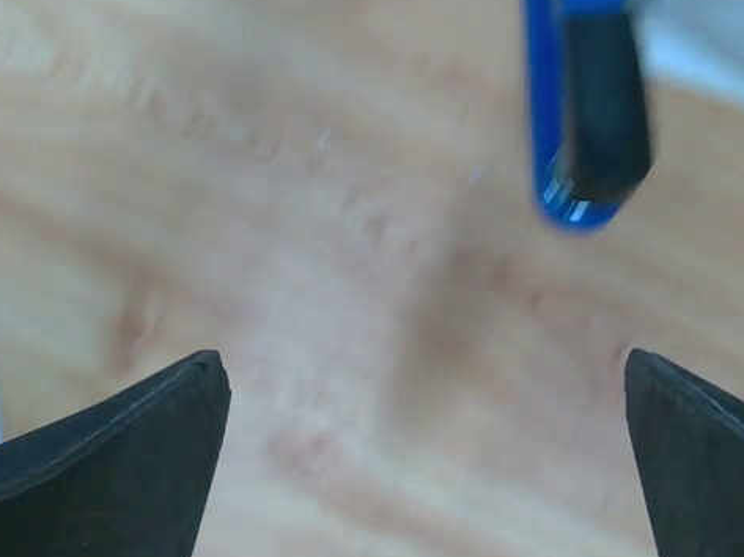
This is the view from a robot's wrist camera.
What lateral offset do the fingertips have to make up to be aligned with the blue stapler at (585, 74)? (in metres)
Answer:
right by 0.059
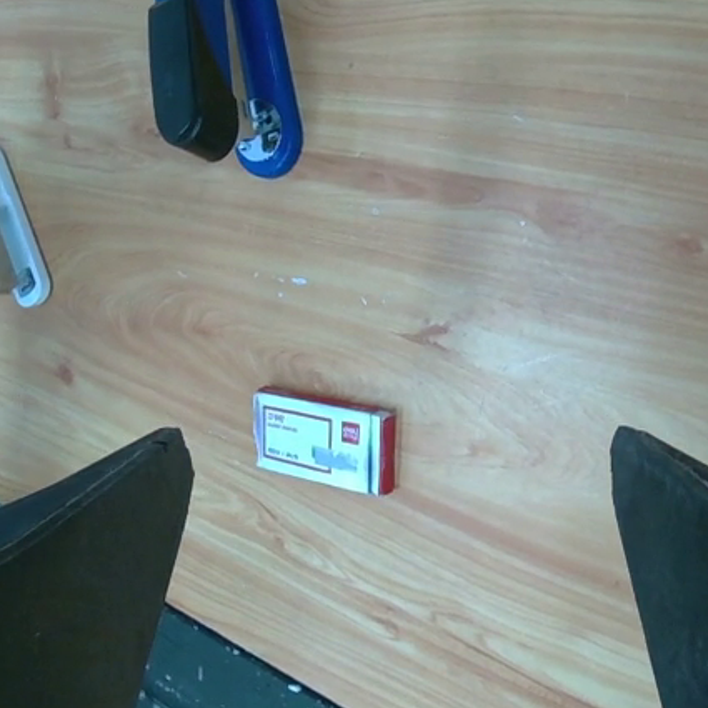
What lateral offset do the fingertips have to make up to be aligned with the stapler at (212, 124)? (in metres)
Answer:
left by 0.071
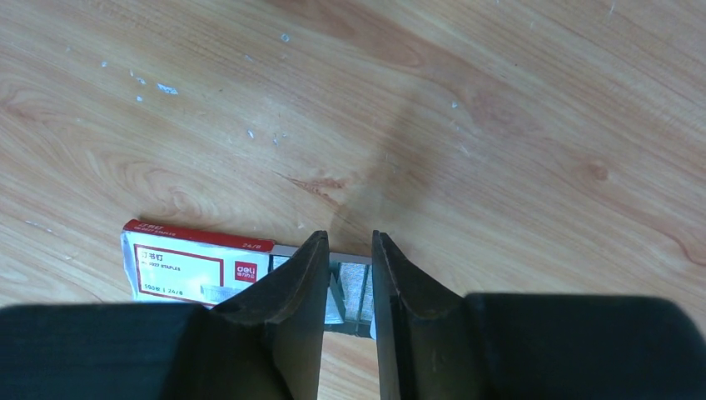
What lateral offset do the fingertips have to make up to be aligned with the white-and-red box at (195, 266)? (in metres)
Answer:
left by 0.064
